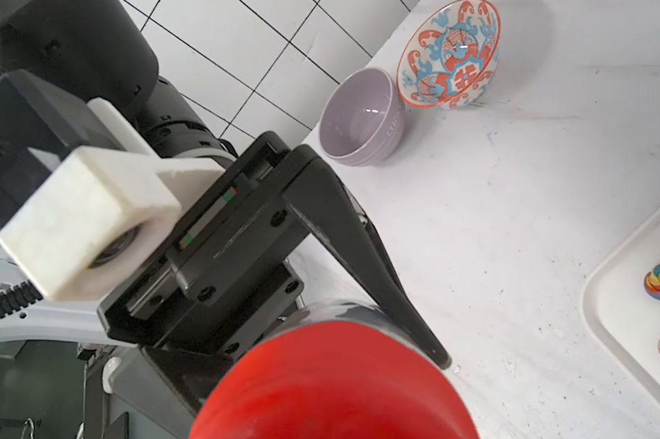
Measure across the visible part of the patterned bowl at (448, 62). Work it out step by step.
Physical size ≈ 10.4 cm
Edge pixels: (403, 53), (496, 53)
Apparent size = 496 - 403 = 93 px
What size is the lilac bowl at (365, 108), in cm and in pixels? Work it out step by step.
Physical size ≈ 11.9 cm
Edge pixels: (361, 69), (361, 165)
Apparent size = 165 - 69 = 96 px
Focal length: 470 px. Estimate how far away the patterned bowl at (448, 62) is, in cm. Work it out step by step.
Distance = focal length · physical size / apparent size = 470 · 10.4 / 93 = 52.6 cm
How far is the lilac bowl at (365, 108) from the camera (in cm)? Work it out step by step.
Distance = focal length · physical size / apparent size = 470 · 11.9 / 96 = 58.3 cm
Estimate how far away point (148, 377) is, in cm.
17.4
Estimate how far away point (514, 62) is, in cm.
49.6
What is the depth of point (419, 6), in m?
0.634
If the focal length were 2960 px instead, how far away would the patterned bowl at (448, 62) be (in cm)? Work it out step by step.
Distance = focal length · physical size / apparent size = 2960 · 10.4 / 93 = 331.0 cm
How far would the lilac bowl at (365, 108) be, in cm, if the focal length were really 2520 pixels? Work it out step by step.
Distance = focal length · physical size / apparent size = 2520 · 11.9 / 96 = 312.4 cm
